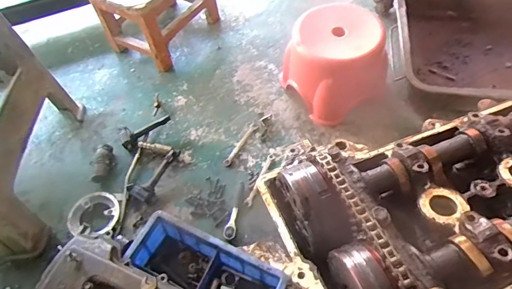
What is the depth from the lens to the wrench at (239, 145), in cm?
104.3
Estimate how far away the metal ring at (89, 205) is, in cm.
93.9
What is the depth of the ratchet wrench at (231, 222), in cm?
95.0
